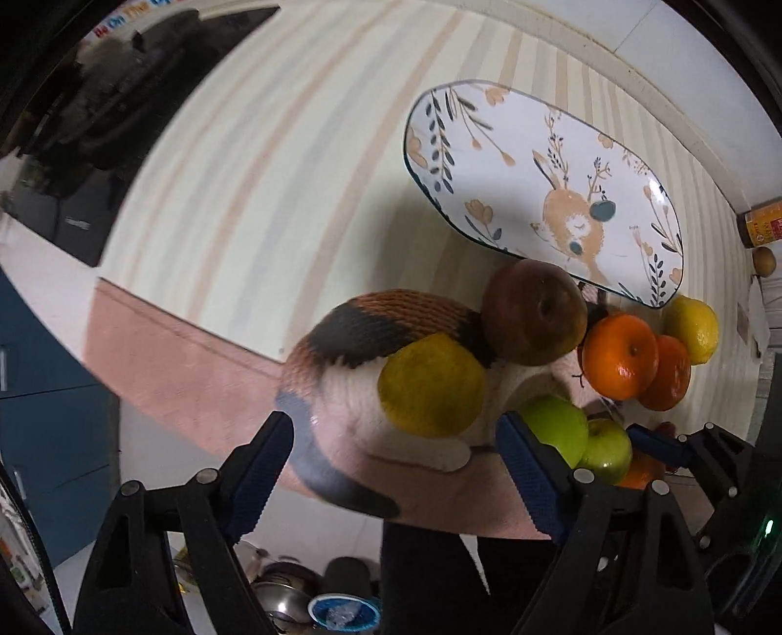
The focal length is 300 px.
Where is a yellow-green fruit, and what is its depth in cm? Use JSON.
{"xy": [430, 384], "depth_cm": 13.9}
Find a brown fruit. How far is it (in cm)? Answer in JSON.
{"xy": [533, 311], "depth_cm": 14.1}
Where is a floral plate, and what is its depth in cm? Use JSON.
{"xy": [522, 177], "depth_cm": 19.2}
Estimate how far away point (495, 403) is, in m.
0.193
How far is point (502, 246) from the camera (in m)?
0.170
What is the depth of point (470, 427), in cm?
19.2
